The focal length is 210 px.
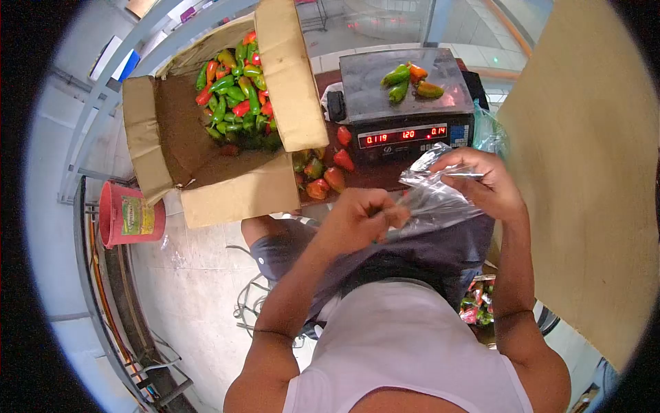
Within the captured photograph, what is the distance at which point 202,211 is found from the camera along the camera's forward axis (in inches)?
14.76

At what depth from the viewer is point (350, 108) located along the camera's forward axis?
49.6 cm

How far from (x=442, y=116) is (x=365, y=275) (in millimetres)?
440

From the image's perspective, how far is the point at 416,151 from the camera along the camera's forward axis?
547 millimetres

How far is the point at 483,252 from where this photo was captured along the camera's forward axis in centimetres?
43.7

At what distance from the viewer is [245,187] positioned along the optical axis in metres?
0.359

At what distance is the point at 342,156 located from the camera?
0.567 metres

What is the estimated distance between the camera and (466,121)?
19.39 inches

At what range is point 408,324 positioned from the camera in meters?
0.261

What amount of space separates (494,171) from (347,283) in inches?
15.29

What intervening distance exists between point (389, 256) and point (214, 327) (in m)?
1.444

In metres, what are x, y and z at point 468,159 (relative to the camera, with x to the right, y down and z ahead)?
(0.141, -0.043, 0.222)

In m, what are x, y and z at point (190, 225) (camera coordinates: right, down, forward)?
(-0.373, 0.071, 0.388)

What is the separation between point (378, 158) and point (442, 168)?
319mm

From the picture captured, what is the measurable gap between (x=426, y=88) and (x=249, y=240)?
610mm

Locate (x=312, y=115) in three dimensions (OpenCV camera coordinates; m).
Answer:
(-0.057, -0.122, 0.303)

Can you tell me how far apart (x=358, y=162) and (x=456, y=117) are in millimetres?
299

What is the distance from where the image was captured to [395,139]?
0.526 meters
